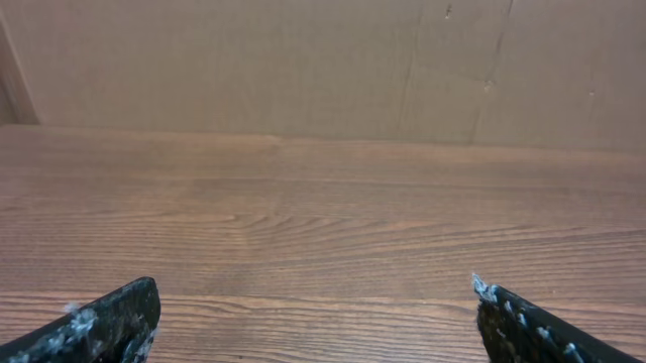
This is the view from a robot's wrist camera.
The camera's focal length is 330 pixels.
The brown cardboard backdrop at (303, 61) appears at a camera distance of 56.7 centimetres.
Point (416, 26) lies at a distance from the brown cardboard backdrop at (303, 61) of about 19.7 centimetres.
The direct distance between point (485, 320) and point (513, 81) works out to 61.4 centimetres.
The difference in camera distance, point (506, 67) minus point (563, 244), is 18.4 centimetres.
Going straight from point (563, 244) to point (506, 67) covers 33.4 centimetres.
